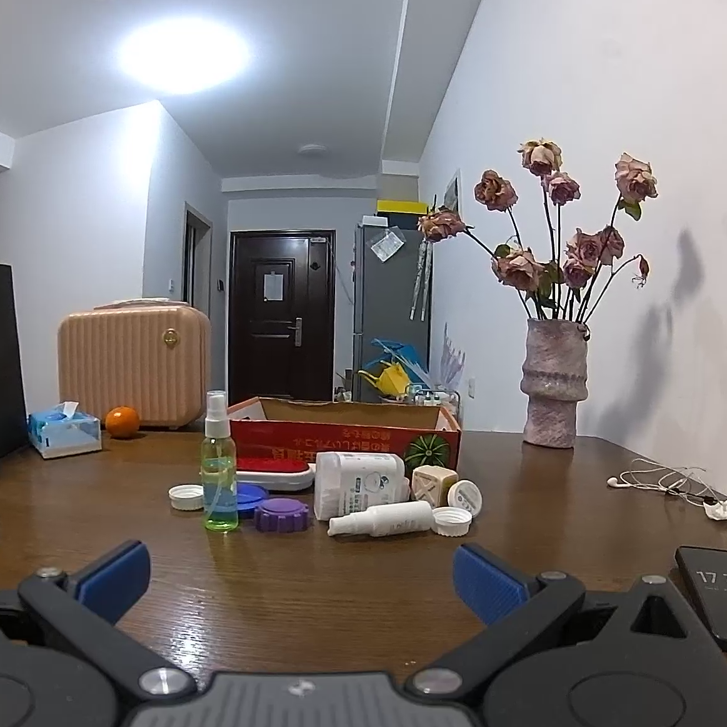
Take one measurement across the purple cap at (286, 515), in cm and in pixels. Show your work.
Physical size ≈ 5.4 cm
Endpoints: (254, 515), (310, 515)
Apparent size = 310 − 254 = 56 px
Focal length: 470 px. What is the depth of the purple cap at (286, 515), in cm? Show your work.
Distance = focal length × physical size ÷ apparent size = 470 × 5.4 ÷ 56 = 45.3 cm
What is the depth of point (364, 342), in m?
3.36
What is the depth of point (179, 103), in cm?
273.8
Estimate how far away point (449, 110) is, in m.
2.24
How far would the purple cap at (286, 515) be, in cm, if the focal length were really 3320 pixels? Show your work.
Distance = focal length × physical size ÷ apparent size = 3320 × 5.4 ÷ 56 = 320.1 cm
